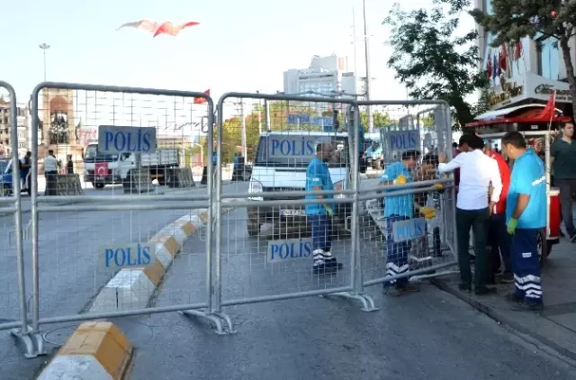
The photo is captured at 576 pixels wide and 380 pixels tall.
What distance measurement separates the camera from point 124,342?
5137 millimetres

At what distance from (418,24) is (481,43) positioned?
12.3 m

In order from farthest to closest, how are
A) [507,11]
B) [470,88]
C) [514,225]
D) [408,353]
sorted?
[470,88], [507,11], [514,225], [408,353]

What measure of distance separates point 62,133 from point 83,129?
0.18 m

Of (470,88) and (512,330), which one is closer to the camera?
(512,330)

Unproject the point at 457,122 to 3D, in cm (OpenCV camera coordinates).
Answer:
(490, -194, 1852)

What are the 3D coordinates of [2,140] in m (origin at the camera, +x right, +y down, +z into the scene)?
(-2.39, -0.41, 5.36)

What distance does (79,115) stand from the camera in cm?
554

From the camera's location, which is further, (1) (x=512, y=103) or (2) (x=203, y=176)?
(1) (x=512, y=103)

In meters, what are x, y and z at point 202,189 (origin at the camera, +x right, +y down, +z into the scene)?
(-0.79, 0.00, 5.94)

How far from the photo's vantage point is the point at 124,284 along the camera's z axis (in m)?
6.81

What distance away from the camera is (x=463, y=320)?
6.13m

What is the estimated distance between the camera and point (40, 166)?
5.32 metres

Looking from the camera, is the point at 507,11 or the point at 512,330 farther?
the point at 507,11

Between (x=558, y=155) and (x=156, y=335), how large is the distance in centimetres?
702

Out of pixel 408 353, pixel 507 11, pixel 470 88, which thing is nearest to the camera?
pixel 408 353

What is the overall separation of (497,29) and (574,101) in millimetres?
2435

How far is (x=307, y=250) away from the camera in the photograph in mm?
6473

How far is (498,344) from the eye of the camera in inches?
211

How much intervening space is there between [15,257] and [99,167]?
1.06 meters

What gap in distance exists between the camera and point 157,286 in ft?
24.1

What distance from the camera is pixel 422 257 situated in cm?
765

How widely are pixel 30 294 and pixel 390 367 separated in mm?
4261
